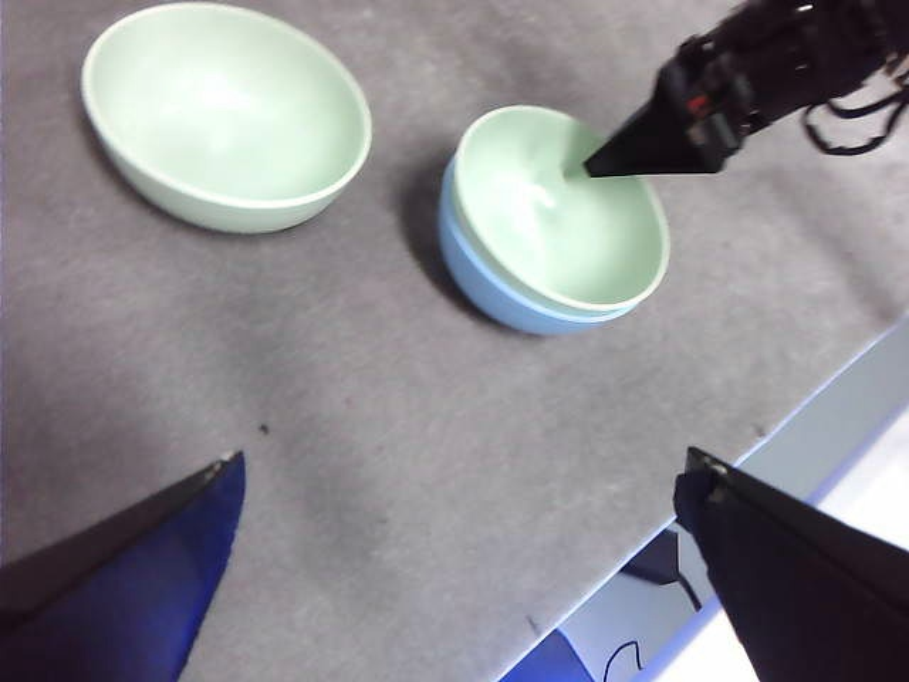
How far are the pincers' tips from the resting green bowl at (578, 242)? Distance is 32.0 cm.
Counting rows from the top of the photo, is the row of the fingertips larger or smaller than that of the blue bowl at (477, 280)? The row number is larger for the fingertips.
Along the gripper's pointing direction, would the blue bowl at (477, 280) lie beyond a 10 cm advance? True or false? true
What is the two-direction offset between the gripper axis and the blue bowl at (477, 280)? Move 0.7 cm right and 2.1 cm down.
